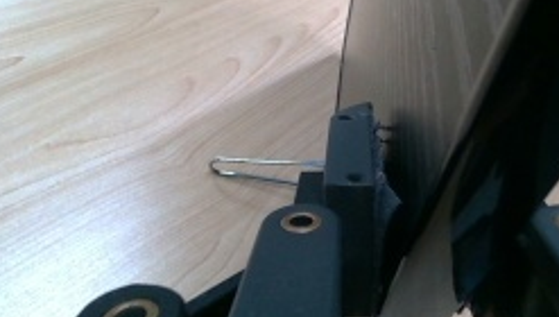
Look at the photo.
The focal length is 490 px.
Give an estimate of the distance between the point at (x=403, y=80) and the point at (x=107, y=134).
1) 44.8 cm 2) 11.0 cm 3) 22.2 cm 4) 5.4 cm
3) 22.2 cm

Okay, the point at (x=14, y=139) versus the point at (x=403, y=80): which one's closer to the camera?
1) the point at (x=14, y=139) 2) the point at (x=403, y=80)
2) the point at (x=403, y=80)

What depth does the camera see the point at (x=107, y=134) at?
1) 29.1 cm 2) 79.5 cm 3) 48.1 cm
1) 29.1 cm

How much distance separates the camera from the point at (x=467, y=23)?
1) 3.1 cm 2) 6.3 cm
2) 6.3 cm

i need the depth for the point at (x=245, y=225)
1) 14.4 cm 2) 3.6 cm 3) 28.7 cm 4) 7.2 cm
3) 28.7 cm

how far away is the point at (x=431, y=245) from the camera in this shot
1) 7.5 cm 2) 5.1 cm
1) 7.5 cm

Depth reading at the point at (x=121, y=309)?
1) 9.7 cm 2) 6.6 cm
2) 6.6 cm

